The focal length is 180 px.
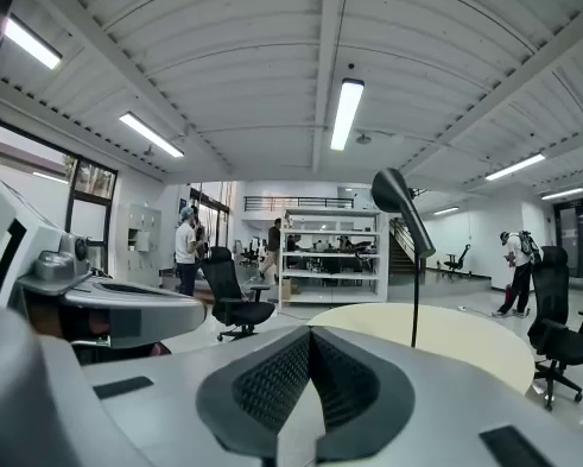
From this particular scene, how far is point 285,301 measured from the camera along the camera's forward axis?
3372 millimetres

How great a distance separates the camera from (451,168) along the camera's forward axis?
116.04 inches

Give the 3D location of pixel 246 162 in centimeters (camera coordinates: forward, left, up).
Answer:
(389.0, 103.0, 159.2)

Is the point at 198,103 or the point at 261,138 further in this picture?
the point at 261,138

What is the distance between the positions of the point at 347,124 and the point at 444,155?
2358 mm

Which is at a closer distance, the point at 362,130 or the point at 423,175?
the point at 362,130

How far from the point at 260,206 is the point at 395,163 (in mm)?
4151

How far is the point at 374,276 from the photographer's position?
3380 millimetres

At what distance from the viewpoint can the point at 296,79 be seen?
5.352ft

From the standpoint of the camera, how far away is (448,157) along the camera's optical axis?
8.516ft

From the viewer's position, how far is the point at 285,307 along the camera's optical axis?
11.132ft

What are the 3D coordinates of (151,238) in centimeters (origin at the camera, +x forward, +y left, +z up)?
(384.4, 338.2, -10.0)

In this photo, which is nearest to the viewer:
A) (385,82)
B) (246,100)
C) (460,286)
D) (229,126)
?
(385,82)

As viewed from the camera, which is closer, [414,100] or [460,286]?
[414,100]

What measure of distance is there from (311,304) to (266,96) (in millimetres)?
3601

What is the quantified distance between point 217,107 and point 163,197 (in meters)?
3.791

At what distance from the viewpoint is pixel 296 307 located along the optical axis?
3423 mm

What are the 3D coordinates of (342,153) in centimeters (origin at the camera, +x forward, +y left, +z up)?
(322.6, -96.2, 155.0)

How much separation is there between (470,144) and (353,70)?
247.8 centimetres

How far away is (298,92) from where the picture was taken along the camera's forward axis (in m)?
1.831

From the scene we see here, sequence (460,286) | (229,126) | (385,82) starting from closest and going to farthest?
(385,82) < (229,126) < (460,286)

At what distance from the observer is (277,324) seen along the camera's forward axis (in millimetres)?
2628

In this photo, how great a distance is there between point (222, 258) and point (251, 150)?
2261mm
